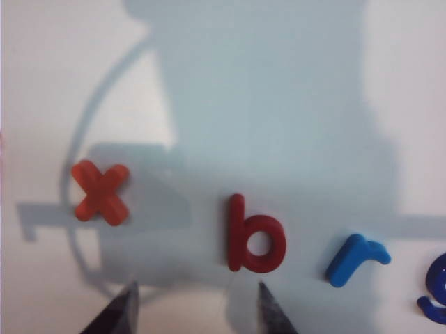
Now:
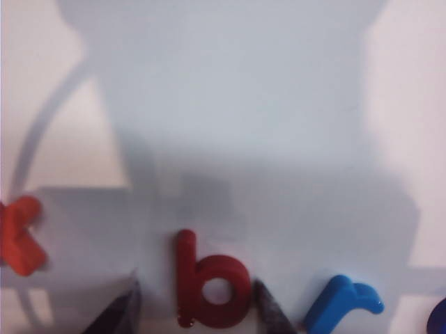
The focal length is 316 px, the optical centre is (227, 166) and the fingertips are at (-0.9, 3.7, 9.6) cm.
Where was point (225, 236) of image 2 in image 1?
[266, 200]
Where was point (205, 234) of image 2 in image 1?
[252, 197]
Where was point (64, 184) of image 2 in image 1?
[147, 157]
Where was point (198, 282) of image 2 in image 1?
[245, 236]
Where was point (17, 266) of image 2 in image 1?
[108, 218]
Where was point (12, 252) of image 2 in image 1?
[107, 207]
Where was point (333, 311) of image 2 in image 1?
[350, 261]
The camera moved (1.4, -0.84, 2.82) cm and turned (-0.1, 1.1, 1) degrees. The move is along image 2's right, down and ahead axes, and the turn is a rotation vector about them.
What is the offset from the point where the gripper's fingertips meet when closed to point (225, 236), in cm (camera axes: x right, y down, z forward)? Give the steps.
Match in image 1: (266, 200)
Lens distortion: small
Without the rotation = (266, 200) rotated by (0.1, -1.1, -1) degrees = (260, 199)
Shift in y = 199 - 236 = -37 px
Pixels from centre = 199 - 166 = 33 px
Depth = (focal length * move down - pixels from centre * move ahead) / shift = (316 * (-0.84) - 33 * 2.82) / (-37) = (-265.44 - 93.06) / (-37) = -358.5 / (-37) = 9.7 cm
Right of the camera = (x - centre x) * depth / focal length = (225 - 227) * 9.7 / 316 = -0.1 cm
Down from the camera = (y - centre y) * depth / focal length = (236 - 166) * 9.7 / 316 = 2.1 cm
From the fingertips = (right, down, depth) - fingertips = (-0.1, 2.1, 9.7) - (-0.9, 3.7, 9.6) = (0.8, -1.6, 0.1) cm
Is that point where the fingertips would close? maybe
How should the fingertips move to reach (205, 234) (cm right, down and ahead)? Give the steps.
Match in image 1: (252, 197)
Lens distortion: small
Without the rotation = (252, 197) rotated by (0.1, -1.1, -1) degrees = (246, 196)
Shift in x = 246 - 205 = 41 px
Pixels from centre = 246 - 227 = 19 px
Depth = (focal length * move right - pixels from centre * move ahead) / shift = (316 * 1.4 - 19 * 2.82) / 41 = (442.4 - 53.58) / 41 = 388.82 / 41 = 9.5 cm
Right of the camera = (x - centre x) * depth / focal length = (205 - 227) * 9.5 / 316 = -0.7 cm
Down from the camera = (y - centre y) * depth / focal length = (234 - 166) * 9.5 / 316 = 2.0 cm
From the fingertips = (right, down, depth) - fingertips = (-0.7, 2.0, 9.5) - (-0.9, 3.7, 9.6) = (0.2, -1.7, -0.1) cm
Is that point where the fingertips would close? maybe
